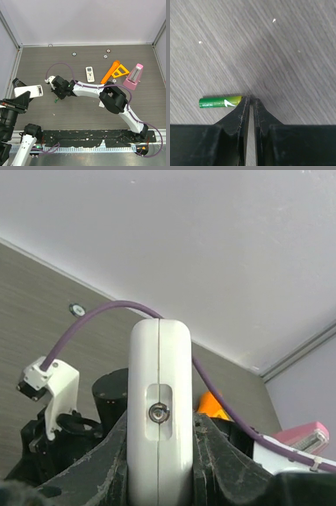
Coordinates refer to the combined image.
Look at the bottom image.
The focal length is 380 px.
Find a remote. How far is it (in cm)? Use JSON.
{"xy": [159, 381], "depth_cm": 9.9}
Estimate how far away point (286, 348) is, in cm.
116.0
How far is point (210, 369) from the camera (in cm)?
100.8
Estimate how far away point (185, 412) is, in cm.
9.9
